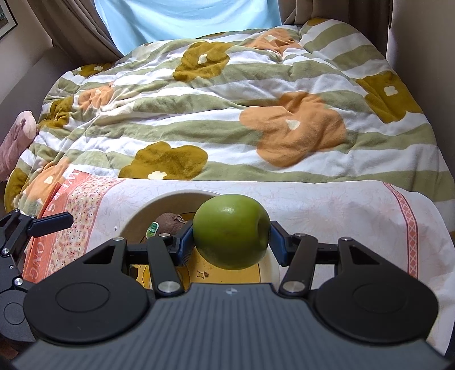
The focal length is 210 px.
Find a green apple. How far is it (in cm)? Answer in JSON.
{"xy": [231, 225], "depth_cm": 11.1}
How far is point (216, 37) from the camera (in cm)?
90.4
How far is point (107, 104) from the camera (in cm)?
80.3
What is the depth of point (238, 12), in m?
0.986
